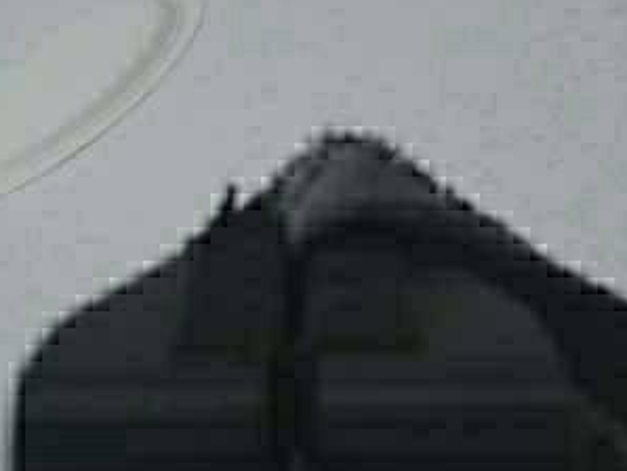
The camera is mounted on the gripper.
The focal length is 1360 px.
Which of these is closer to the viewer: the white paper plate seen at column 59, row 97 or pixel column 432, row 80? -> Pixel column 432, row 80
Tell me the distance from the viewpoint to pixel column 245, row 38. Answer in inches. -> 27.5 in
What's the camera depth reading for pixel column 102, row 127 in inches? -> 28.0 in
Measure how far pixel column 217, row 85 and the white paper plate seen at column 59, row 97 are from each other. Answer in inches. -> 6.0 in
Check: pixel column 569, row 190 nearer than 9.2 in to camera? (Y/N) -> N
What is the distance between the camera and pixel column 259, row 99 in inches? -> 24.7 in
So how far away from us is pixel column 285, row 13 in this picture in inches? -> 27.3 in
